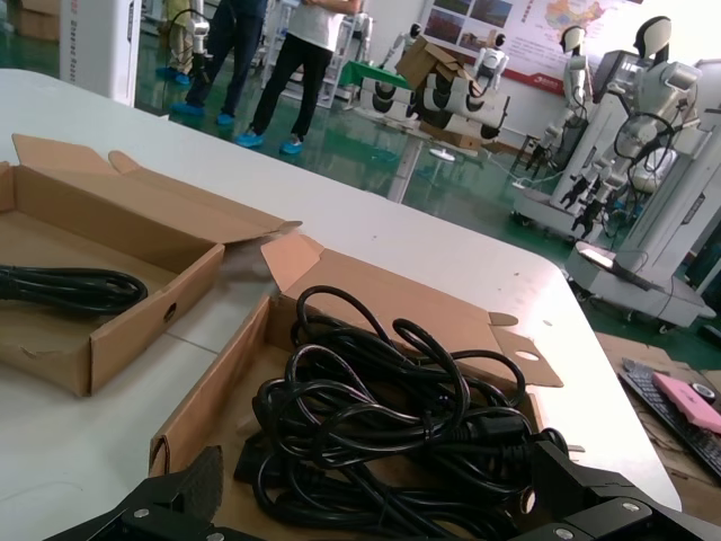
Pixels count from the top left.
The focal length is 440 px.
viewer distance to the point at (x=349, y=144) (meters):
3.61
the point at (x=69, y=363) distance from viewpoint (meters):
0.29
measured depth of the point at (x=629, y=185) (meters):
2.49
the point at (x=171, y=162) range from camera (meters):
0.70
deeper object, the point at (x=487, y=168) vs the point at (x=110, y=438):
point at (x=487, y=168)
depth of the point at (x=694, y=104) (meters):
2.05
